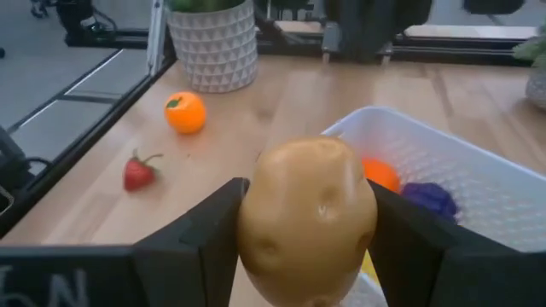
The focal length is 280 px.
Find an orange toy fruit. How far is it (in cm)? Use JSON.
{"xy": [184, 106], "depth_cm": 35.7}
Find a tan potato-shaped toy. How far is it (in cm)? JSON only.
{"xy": [305, 227], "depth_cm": 7.5}
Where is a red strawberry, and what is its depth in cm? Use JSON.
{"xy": [139, 174], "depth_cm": 30.1}
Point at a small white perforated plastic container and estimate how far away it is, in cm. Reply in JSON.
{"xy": [497, 191], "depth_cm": 21.5}
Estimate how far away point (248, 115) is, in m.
0.411
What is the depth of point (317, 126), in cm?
38.4
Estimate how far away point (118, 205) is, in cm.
30.1
